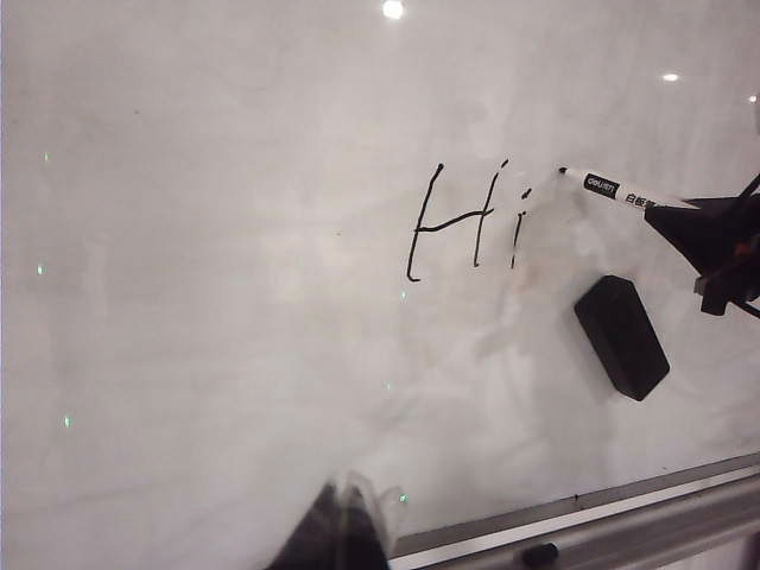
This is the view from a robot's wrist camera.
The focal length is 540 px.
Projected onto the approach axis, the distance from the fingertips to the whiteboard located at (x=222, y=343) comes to 22.7 centimeters.
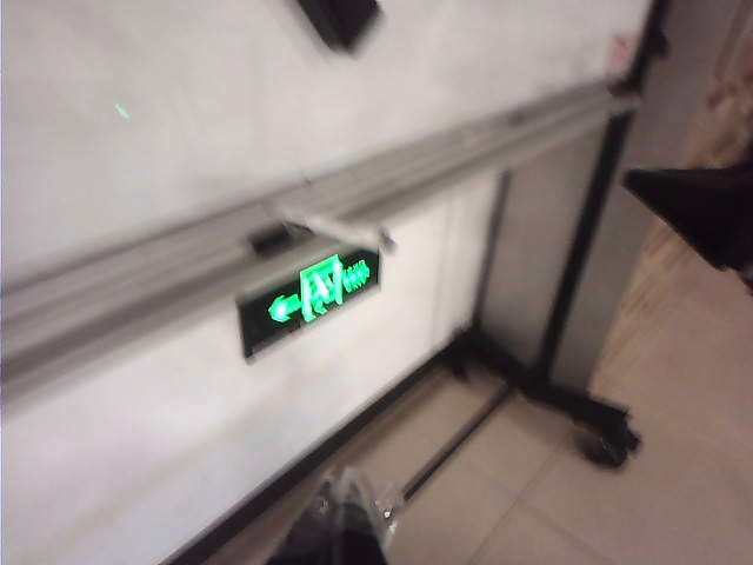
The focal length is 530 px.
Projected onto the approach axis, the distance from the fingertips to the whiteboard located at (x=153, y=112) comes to 31.5 centimeters.
